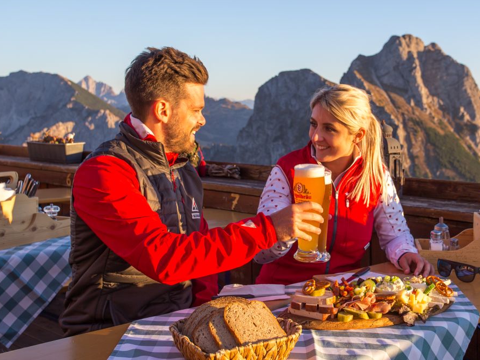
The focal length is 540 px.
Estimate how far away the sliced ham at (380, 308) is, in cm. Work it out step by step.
Endpoints: (371, 305), (391, 309)
Physical span ~ 5.8 cm
Span in the image = sqrt((391 - 371)**2 + (309 - 305)**2) = 20 px
Depth = focal length * physical span / span in the image = 540 * 5.8 / 20 = 156.6 cm
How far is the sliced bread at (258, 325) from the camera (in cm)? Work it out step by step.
Endpoints: (224, 308), (286, 333)
Physical span ~ 15.9 cm
Span in the image = sqrt((286 - 224)**2 + (333 - 308)**2) = 67 px
Depth = focal length * physical span / span in the image = 540 * 15.9 / 67 = 128.1 cm
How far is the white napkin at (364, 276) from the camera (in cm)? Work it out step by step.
Endpoints: (326, 279), (385, 274)
Physical span ~ 22.4 cm
Span in the image = sqrt((385 - 326)**2 + (279 - 274)**2) = 59 px
Depth = focal length * physical span / span in the image = 540 * 22.4 / 59 = 205.0 cm
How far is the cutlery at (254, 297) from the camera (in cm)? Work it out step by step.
Endpoints: (212, 297), (288, 296)
Physical span ~ 24.9 cm
Span in the image = sqrt((288 - 212)**2 + (297 - 296)**2) = 76 px
Depth = focal length * physical span / span in the image = 540 * 24.9 / 76 = 176.9 cm
